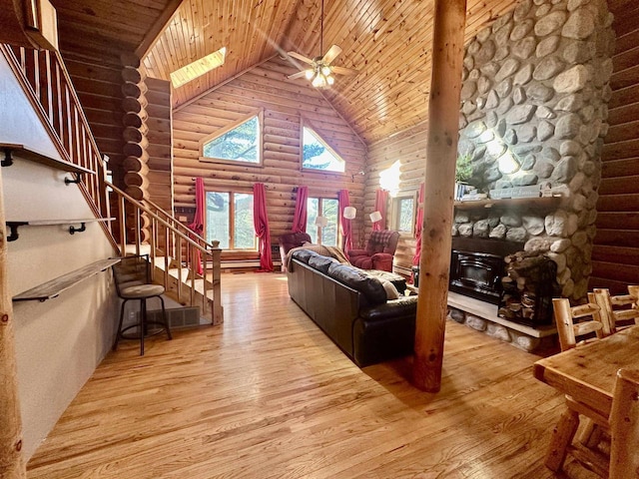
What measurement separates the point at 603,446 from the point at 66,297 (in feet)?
11.9

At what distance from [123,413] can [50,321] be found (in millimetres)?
767

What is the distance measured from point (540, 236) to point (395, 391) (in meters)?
2.52

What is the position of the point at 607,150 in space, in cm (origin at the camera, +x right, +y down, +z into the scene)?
(330, -102, 307)

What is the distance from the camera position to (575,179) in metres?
2.88

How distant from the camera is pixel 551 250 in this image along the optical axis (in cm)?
295

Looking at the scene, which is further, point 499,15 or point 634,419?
point 499,15

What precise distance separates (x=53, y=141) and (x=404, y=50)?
5186 millimetres

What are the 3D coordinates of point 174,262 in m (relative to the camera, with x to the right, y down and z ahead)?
(-2.10, 0.34, 3.87)

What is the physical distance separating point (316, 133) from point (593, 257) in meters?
6.22

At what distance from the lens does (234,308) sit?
3871 millimetres

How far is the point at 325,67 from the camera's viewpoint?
3936 mm

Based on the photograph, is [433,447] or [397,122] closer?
[433,447]

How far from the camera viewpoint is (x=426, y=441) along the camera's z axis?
165 centimetres

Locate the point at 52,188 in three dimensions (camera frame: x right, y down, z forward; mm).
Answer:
(-1834, -353, 1836)

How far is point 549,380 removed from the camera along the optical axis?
3.74ft

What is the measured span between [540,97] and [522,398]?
10.6ft

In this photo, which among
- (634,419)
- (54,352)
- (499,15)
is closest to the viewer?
(634,419)

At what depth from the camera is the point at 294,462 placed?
1.49m

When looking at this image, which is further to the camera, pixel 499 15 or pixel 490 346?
pixel 499 15

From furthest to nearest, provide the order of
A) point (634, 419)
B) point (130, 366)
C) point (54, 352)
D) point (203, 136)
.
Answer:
1. point (203, 136)
2. point (130, 366)
3. point (54, 352)
4. point (634, 419)

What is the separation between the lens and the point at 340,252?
5.14 meters

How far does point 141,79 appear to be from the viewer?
3.53 metres
